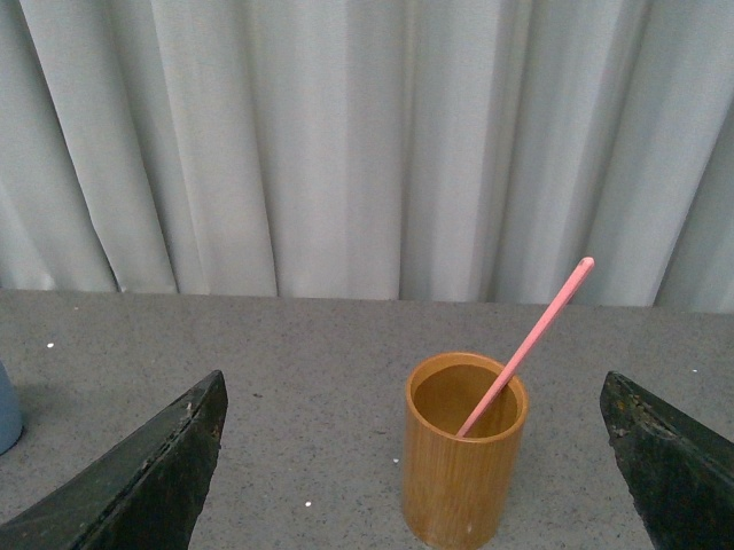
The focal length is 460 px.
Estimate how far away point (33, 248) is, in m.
0.62
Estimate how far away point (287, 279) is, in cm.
65.0
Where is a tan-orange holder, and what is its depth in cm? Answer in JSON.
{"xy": [465, 450], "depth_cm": 28.2}
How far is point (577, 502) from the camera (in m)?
0.38
